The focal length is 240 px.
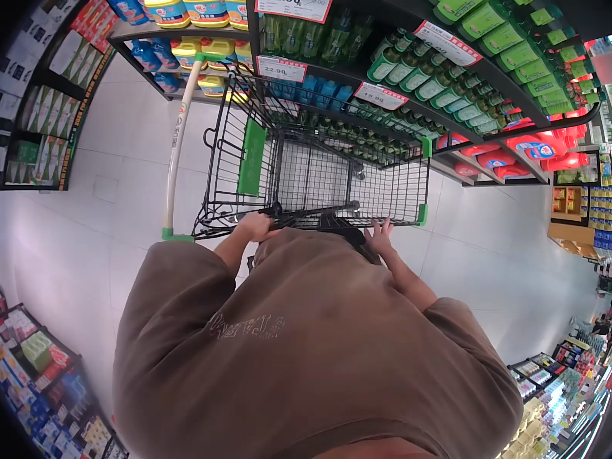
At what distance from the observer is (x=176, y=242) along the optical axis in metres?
0.33

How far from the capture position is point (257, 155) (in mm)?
816

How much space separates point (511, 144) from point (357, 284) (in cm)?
92.8

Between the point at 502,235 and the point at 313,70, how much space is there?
6.593 ft

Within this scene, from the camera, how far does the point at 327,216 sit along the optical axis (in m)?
1.54

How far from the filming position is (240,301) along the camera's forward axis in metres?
0.27

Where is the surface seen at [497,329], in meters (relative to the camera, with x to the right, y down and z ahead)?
(2.086, 1.122, 1.778)

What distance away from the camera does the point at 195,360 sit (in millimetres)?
162

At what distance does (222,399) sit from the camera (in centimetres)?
14.0

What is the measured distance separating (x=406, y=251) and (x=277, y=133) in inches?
48.64

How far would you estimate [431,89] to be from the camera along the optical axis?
0.48 m

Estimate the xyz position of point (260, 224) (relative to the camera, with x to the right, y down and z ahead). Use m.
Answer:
(-0.127, -0.015, 0.642)

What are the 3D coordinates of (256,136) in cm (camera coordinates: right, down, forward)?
(-17.7, -32.4, 77.0)

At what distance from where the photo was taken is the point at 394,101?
1.867 ft

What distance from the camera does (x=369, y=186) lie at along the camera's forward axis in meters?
1.44
